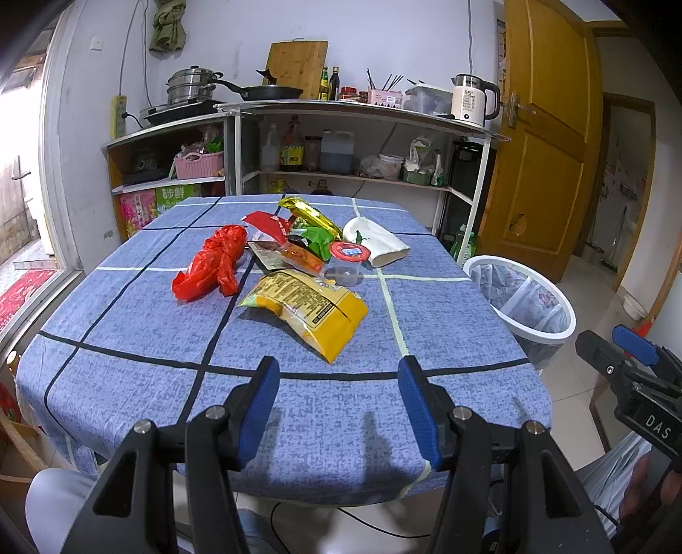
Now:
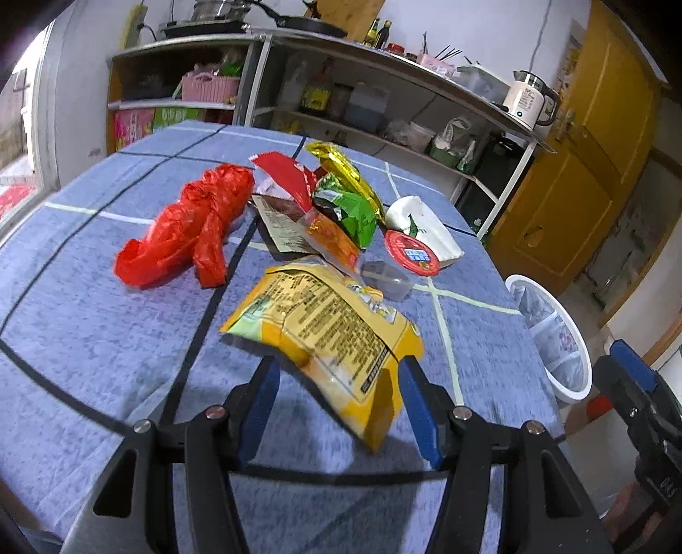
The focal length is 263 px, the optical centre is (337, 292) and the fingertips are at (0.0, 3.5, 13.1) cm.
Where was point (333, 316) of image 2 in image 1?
[294, 288]
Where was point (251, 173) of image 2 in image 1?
[244, 228]
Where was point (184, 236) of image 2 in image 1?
[210, 267]
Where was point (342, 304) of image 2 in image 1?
[300, 283]
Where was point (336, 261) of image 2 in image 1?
[304, 269]
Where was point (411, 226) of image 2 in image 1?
[357, 238]
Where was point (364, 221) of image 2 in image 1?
[324, 243]
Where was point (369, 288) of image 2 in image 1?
[326, 279]
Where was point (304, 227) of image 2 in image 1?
[282, 253]
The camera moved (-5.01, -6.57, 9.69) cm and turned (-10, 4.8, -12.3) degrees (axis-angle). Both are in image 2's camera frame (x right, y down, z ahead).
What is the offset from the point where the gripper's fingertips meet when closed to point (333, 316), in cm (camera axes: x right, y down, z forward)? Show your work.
Same point in image 1: (294, 288)
Lens distortion: small
Corrected for the turn = (294, 288) rotated by (10, -4.8, 12.3) degrees = (277, 229)
Disparity in y = 229 − 316 = -87 px
Pixels from centre = 229 − 292 = -63 px
Depth = (focal length × move down − pixels from centre × move ahead) ÷ disparity = (263 × (-6.57) − (-63) × 9.69) ÷ (-87) = (-1727.91 − (-610.47)) ÷ (-87) = -1117.44 ÷ (-87) = 12.8 cm
Right of the camera = (x − centre x) × depth ÷ focal length = (333 − 337) × 12.8 ÷ 263 = -0.2 cm
Down from the camera = (y − centre y) × depth ÷ focal length = (316 − 292) × 12.8 ÷ 263 = 1.2 cm
Offset = (right, down, depth) − fingertips = (-0.2, 1.2, 12.8) − (0.0, 3.5, 13.1) = (-0.2, -2.3, -0.3) cm
Between the fingers? no
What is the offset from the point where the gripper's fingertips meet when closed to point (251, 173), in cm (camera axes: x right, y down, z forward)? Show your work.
Same point in image 1: (244, 228)
Lens distortion: too large to triangulate
Depth by eye ≈ 18.2 cm
Right of the camera ≈ -6.7 cm
Down from the camera ≈ -9.3 cm
Offset = (right, down, depth) − fingertips = (-6.7, -9.3, 18.2) − (0.0, 3.5, 13.1) = (-6.7, -12.8, 5.1) cm
Between the fingers? no
